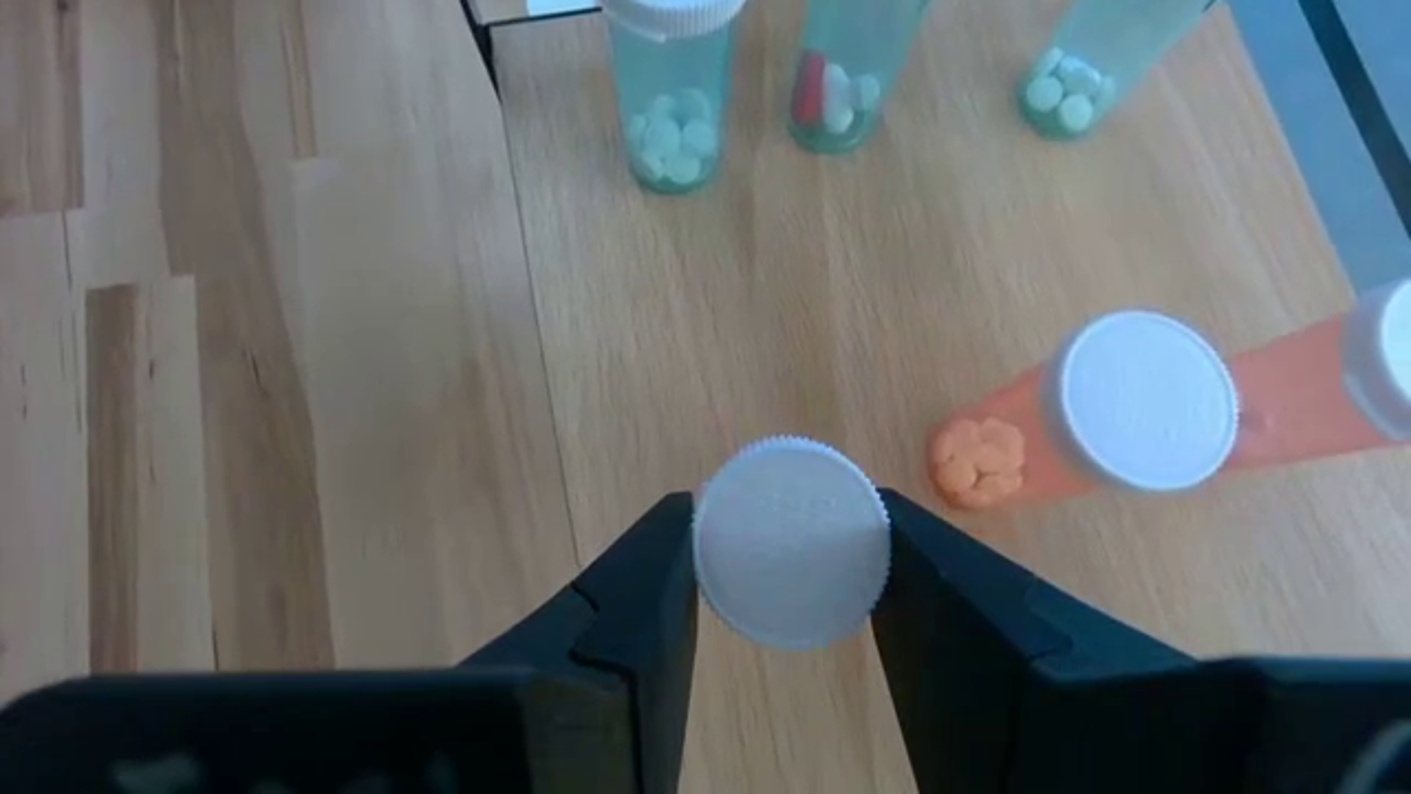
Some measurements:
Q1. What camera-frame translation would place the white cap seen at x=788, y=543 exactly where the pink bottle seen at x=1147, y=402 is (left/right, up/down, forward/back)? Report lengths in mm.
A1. right: 51 millimetres, up: 18 millimetres, forward: 7 millimetres

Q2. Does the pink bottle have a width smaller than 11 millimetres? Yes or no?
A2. no

